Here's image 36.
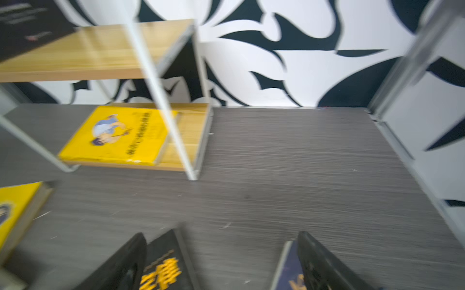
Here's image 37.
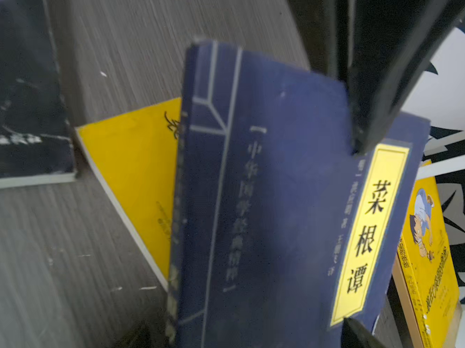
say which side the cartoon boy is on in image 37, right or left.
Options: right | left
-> right
